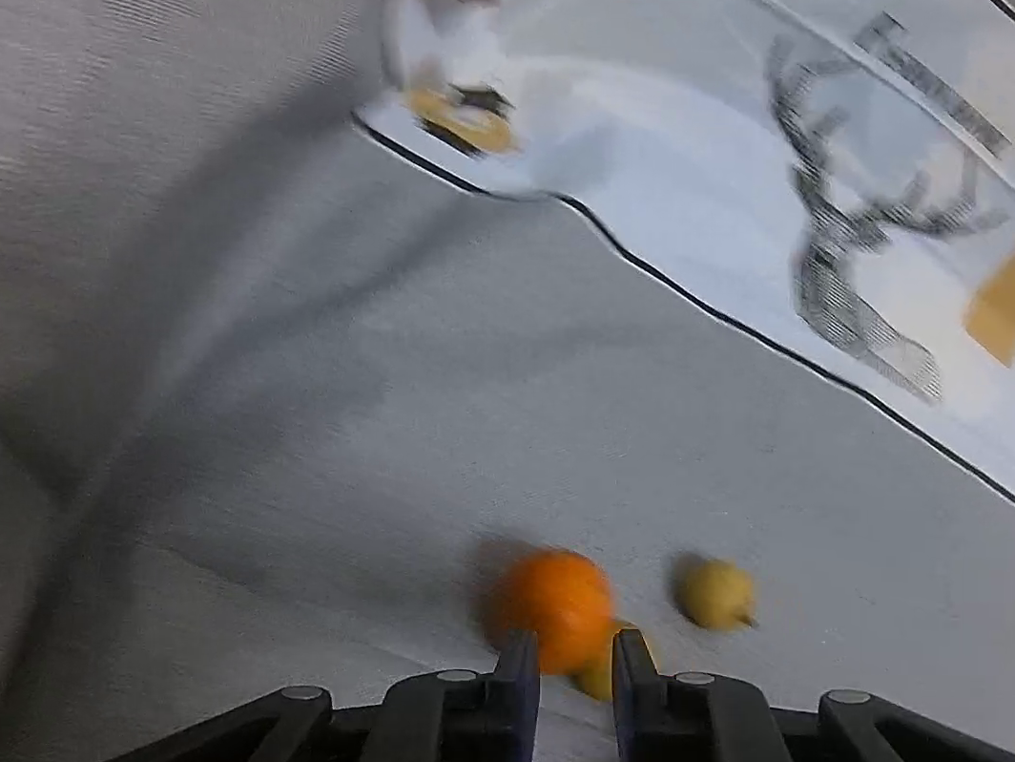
<question>Placing cropped thumbnails of the orange located at (554, 595) and the yellow fruit located at (714, 591) side by side in their original left-to-right order, which would be at the right end, the yellow fruit located at (714, 591) or the orange located at (554, 595)?</question>
<answer>the yellow fruit</answer>
<question>If x runs from the photo's left edge rightward, is the orange located at (554, 595)'s x minus the yellow fruit located at (714, 591)'s x negative?</question>
<answer>yes</answer>
